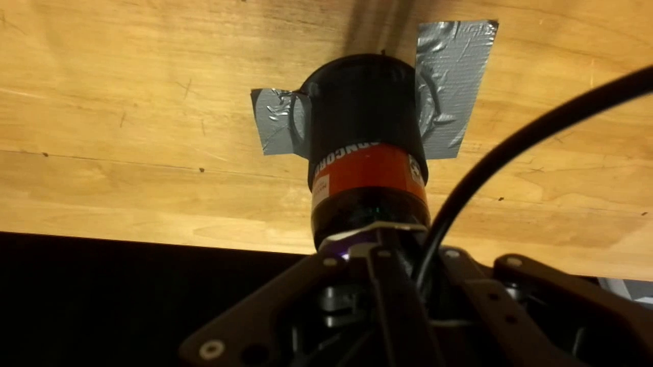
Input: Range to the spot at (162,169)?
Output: 34.9 cm.
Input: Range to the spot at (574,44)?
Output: 25.0 cm.
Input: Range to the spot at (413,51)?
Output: 25.5 cm.
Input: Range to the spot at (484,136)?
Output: 31.7 cm.
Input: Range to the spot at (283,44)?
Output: 25.1 cm.
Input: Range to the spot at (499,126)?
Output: 30.8 cm.
